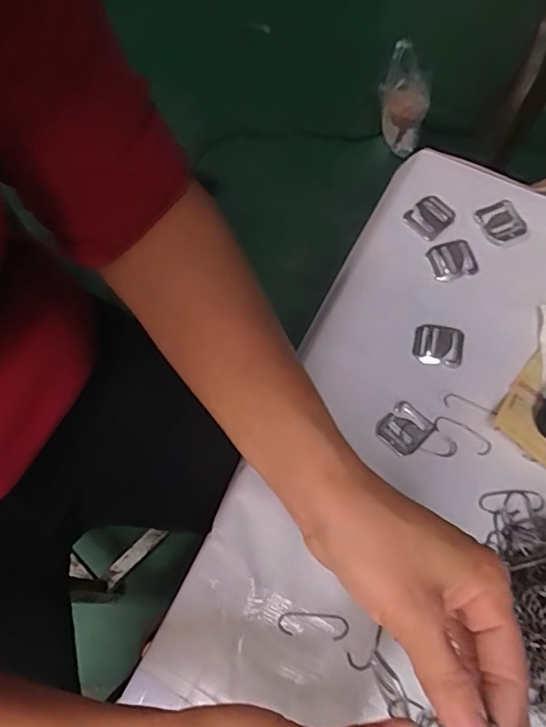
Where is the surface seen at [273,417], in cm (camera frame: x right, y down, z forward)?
(0.0, 2.6, 24.9)

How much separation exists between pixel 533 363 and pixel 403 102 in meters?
1.171

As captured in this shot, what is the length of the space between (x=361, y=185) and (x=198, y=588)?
1393mm

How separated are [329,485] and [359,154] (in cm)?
146.9

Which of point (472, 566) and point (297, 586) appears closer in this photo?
point (472, 566)

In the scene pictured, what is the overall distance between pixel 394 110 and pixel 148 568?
1.226 metres

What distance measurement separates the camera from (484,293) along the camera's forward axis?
1.352ft

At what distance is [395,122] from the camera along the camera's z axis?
1409mm

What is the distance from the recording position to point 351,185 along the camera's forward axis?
1.557 m

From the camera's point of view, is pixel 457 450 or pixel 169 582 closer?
pixel 457 450

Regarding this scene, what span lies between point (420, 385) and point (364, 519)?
0.619 feet

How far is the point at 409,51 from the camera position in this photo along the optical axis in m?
1.338

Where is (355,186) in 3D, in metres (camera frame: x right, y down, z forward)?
(0.222, -0.479, 1.549)

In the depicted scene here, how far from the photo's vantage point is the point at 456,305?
1.332 feet

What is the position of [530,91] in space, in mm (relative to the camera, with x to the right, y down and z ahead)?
(500, -526, 1152)

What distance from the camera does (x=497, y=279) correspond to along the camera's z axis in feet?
1.368

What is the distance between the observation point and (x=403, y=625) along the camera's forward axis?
0.204 meters

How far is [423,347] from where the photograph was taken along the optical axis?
1.290 feet

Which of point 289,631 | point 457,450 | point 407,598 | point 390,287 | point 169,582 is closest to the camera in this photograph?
point 407,598

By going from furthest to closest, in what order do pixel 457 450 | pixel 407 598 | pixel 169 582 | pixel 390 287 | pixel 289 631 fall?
pixel 169 582, pixel 390 287, pixel 457 450, pixel 289 631, pixel 407 598

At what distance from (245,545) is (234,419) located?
0.380 feet

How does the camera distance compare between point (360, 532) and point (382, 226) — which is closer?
point (360, 532)

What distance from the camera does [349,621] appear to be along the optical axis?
1.070 feet
